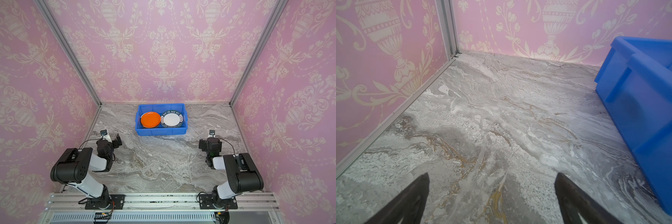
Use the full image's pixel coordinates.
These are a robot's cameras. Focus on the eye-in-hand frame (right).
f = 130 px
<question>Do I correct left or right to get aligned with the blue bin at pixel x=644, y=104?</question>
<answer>right</answer>
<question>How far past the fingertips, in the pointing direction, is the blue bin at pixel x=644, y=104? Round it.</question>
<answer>about 0.08 metres</answer>
